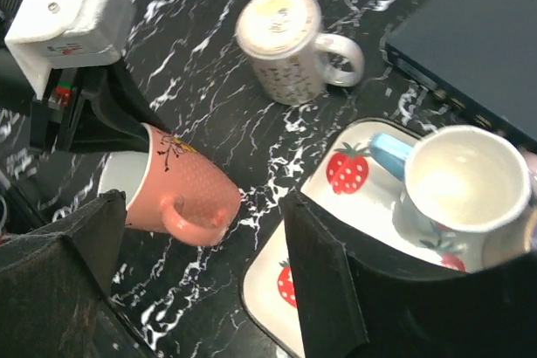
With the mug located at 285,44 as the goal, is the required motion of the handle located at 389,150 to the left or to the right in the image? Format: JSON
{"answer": "left"}
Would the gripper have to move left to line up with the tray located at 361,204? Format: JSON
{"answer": false}
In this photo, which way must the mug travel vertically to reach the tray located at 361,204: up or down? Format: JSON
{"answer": "down"}
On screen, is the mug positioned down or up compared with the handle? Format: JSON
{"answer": "up"}
